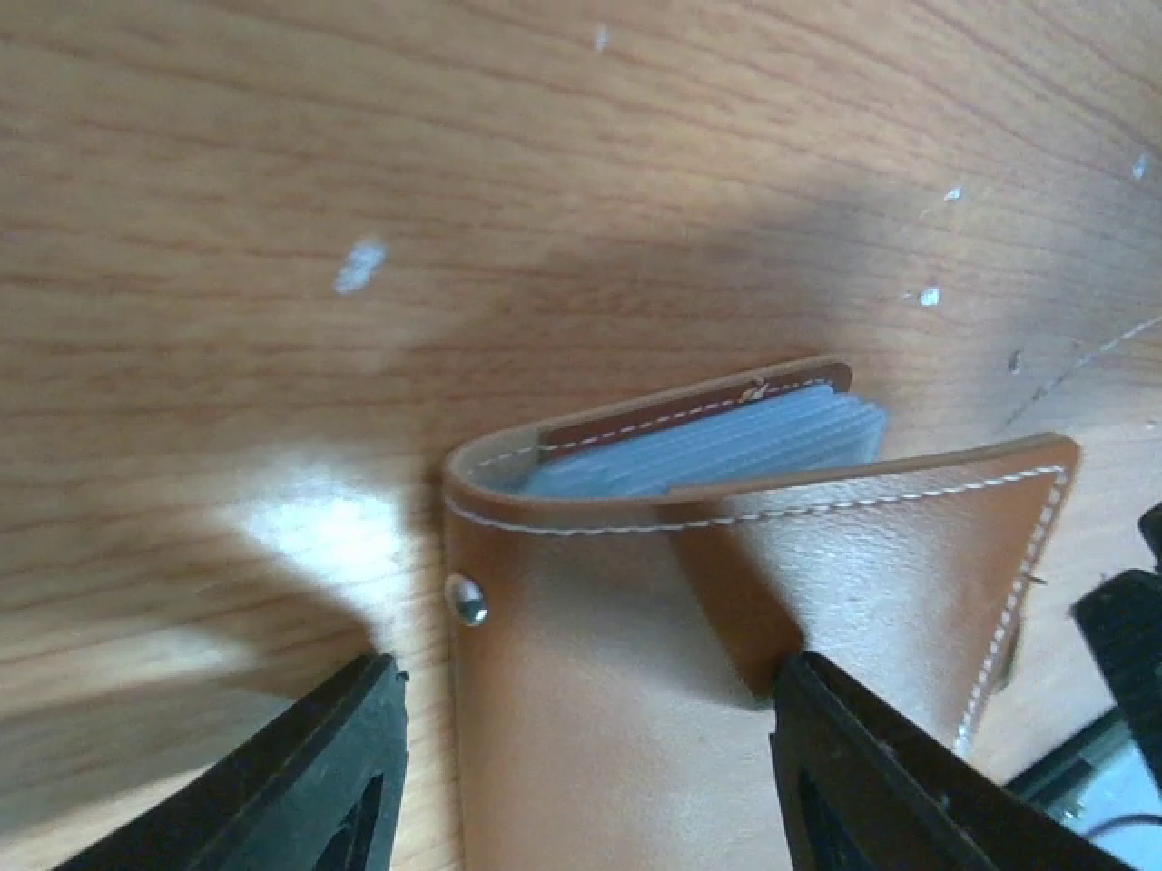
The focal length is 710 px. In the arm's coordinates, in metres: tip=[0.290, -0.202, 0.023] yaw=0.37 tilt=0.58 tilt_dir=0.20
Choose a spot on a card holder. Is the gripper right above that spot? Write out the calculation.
Card holder: at (647, 608)
Spot straight below the gripper: (585, 697)
Gap right in the image ≈ 0.006 m
Gap up in the image ≈ 0.017 m
Image right, in the arm's axes = (cos(yaw), sin(yaw)) = (cos(0.37), sin(0.37)) = (0.932, 0.362)
Image up, in the arm's axes = (-sin(yaw), cos(yaw)) = (-0.362, 0.932)
Move = gap right × image right + gap up × image up = 0.006 × (0.932, 0.362) + 0.017 × (-0.362, 0.932) = (-0.001, 0.018) m
New position = tip + move = (0.290, -0.202) + (-0.001, 0.018) = (0.289, -0.184) m
Length of the move = √((-0.001)² + 0.018²) = 0.018 m
Lined up (within 0.02 m)? 0.018 < 0.02, so yes
